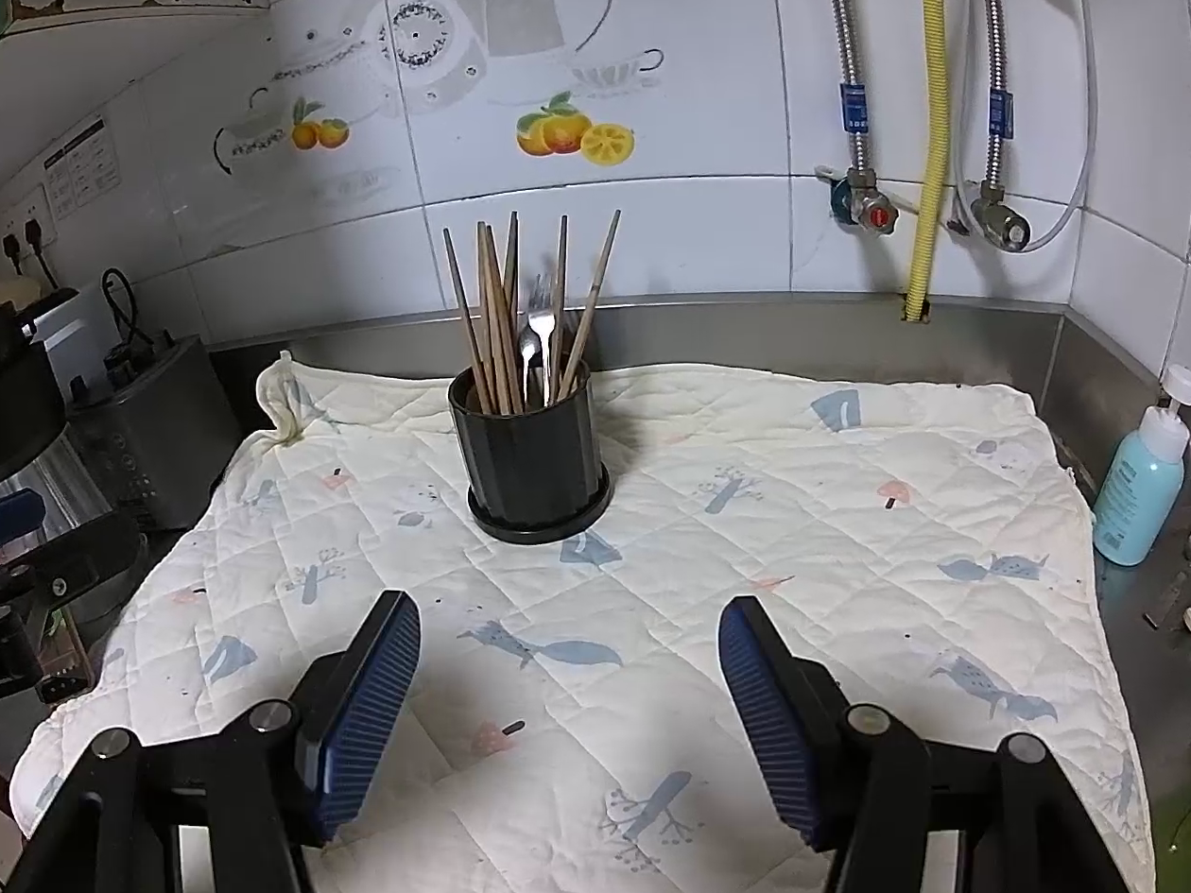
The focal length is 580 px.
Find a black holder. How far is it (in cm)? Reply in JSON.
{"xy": [539, 482], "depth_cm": 40.3}
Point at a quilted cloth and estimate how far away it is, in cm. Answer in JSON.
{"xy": [570, 841], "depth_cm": 23.9}
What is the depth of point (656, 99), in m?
0.414
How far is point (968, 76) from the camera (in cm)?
32.4
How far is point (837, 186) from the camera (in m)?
0.418
